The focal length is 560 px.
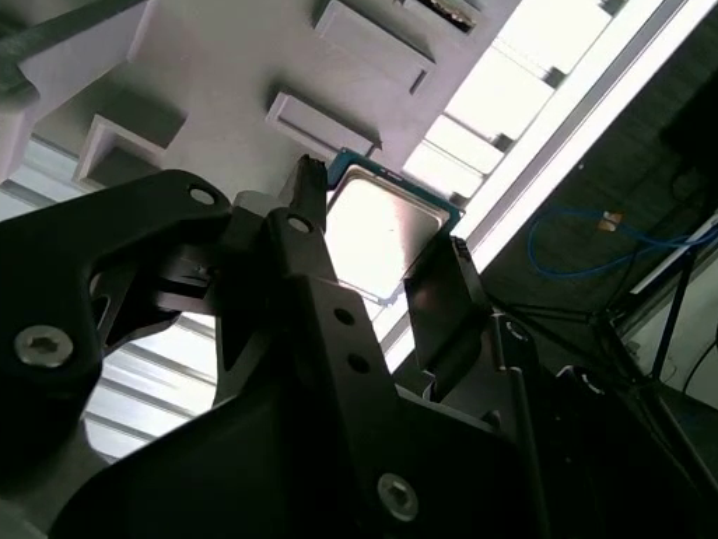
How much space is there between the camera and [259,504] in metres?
0.063

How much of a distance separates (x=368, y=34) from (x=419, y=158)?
7.5 centimetres

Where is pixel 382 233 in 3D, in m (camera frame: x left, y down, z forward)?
(-0.006, -0.010, 0.147)

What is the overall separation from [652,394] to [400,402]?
1.176m

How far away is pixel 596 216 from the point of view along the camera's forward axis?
4.248 ft

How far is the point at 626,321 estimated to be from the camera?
130.3 cm

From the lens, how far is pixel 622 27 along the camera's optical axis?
265 millimetres

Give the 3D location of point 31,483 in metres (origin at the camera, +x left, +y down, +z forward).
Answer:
(0.036, 0.024, 0.059)

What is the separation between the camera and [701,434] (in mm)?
1678

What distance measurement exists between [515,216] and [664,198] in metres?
1.129

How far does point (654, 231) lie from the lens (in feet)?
4.318

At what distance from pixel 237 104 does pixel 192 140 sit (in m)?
0.031

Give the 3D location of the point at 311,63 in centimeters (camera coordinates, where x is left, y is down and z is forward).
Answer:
(2.3, -9.8, 26.1)

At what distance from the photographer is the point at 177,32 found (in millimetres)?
252

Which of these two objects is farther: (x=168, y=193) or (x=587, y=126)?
(x=587, y=126)

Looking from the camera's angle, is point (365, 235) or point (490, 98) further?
point (490, 98)

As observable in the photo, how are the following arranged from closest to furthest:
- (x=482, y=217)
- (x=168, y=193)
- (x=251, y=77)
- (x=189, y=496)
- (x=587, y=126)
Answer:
(x=189, y=496), (x=168, y=193), (x=251, y=77), (x=587, y=126), (x=482, y=217)

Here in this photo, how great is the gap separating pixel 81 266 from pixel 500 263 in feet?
4.390

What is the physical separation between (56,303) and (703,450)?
2.050 m

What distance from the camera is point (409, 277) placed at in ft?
0.515

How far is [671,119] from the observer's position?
1165mm

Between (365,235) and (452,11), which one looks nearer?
(365,235)

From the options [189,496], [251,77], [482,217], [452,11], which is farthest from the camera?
[482,217]
